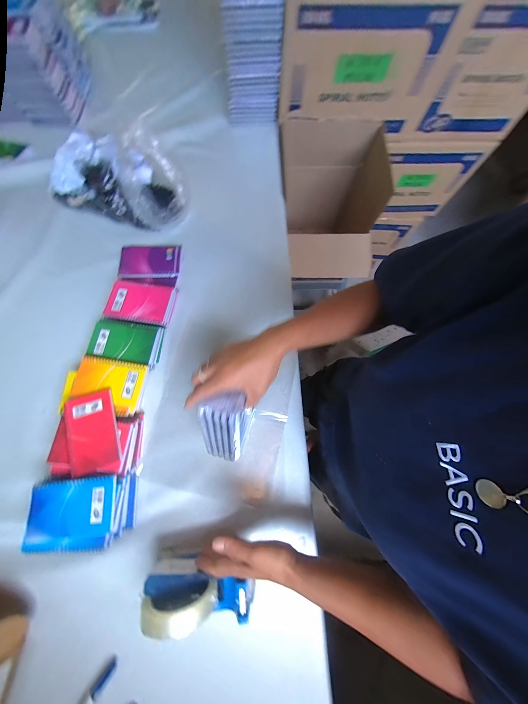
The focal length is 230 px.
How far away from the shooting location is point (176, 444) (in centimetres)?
44.8

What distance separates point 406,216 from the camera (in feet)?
3.388

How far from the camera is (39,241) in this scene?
24.28 inches

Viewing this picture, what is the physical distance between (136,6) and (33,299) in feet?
3.798

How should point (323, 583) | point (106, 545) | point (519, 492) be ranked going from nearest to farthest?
point (519, 492), point (323, 583), point (106, 545)

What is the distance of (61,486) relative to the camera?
0.383 meters

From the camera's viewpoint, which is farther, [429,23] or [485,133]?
[485,133]

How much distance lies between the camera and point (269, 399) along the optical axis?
0.479 metres

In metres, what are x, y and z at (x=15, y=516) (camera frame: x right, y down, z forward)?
(-0.438, 0.290, 0.410)

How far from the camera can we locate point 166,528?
41.2cm

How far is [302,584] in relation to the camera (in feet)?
0.999

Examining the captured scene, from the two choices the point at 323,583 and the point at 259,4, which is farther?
the point at 259,4

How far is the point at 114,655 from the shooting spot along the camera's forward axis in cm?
36.8

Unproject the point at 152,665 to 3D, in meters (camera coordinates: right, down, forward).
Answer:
(-0.174, 0.493, 0.365)

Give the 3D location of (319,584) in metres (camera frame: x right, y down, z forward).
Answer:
(0.072, 0.302, 0.302)

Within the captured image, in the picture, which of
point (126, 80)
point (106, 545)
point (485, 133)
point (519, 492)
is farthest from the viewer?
point (126, 80)

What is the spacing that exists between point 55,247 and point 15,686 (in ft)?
2.724

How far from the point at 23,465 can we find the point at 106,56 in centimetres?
134.6

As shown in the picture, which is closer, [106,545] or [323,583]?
[323,583]

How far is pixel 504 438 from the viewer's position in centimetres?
15.8

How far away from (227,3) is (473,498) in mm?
970

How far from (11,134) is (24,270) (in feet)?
1.347

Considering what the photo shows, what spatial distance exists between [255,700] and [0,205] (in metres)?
1.213
